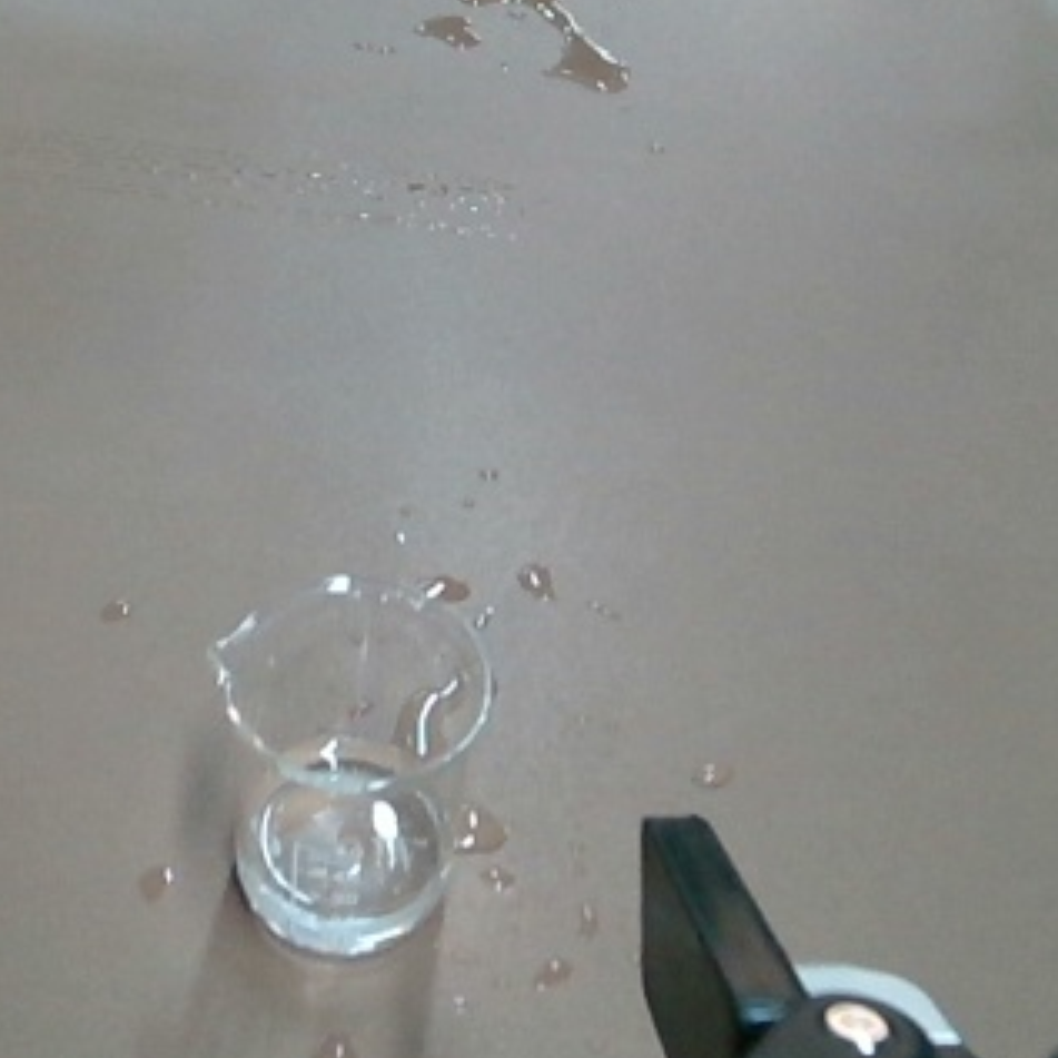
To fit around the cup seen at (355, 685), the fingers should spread 50 mm.
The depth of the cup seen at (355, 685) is 313 mm.
